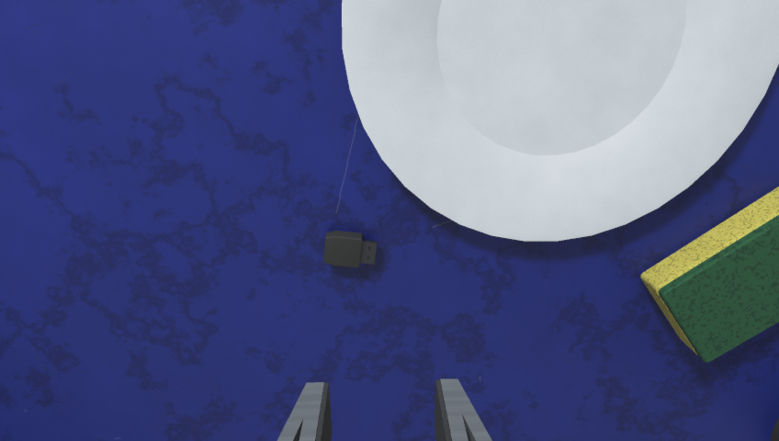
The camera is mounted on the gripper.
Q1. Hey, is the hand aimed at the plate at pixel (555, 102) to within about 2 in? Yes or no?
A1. no

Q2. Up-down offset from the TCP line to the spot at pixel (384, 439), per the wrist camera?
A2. down by 7.0 in

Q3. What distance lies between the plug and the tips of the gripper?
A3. 6.2 in

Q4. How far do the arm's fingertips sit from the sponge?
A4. 9.8 in

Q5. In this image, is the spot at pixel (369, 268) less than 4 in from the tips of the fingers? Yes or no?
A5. no

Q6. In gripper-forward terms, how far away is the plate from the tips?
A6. 6.4 in

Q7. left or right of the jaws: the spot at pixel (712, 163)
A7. right

